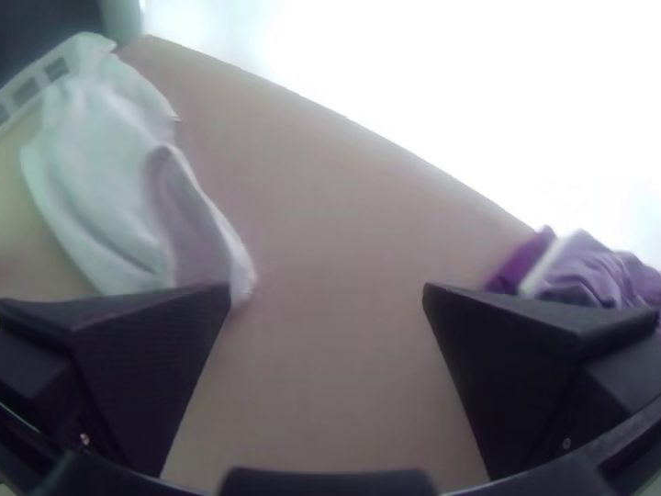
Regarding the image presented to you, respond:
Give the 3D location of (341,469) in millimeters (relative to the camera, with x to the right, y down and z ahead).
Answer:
(11, 225, 259)

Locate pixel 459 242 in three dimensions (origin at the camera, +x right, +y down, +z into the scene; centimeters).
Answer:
(17.2, -0.5, 39.9)

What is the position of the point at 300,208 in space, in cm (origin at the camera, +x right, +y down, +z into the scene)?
(-3.7, -4.8, 39.1)

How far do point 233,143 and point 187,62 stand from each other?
0.955 feet

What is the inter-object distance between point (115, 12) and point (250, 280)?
4.937 ft

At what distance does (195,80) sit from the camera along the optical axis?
49.2cm

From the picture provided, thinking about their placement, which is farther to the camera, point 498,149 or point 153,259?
point 498,149

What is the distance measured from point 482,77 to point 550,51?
152 mm

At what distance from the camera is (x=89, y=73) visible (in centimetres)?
47.3

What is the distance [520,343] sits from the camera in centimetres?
5.9

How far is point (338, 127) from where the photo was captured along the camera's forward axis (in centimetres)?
46.9

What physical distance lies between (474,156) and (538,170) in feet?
0.48

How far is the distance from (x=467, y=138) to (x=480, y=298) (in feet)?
2.01

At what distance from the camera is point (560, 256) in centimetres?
27.7

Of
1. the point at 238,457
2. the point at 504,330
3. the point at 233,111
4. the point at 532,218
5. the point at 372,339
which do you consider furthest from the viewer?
the point at 532,218

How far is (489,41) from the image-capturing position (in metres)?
0.43

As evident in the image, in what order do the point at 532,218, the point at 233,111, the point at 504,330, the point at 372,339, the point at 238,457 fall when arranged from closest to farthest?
the point at 504,330 → the point at 238,457 → the point at 372,339 → the point at 233,111 → the point at 532,218

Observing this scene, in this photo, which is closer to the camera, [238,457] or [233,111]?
[238,457]

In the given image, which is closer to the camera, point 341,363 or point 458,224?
point 341,363

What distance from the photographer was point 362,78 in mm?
622

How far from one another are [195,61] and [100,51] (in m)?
0.29

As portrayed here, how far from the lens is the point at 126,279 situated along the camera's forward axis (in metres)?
0.31

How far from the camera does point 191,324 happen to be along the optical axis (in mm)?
82
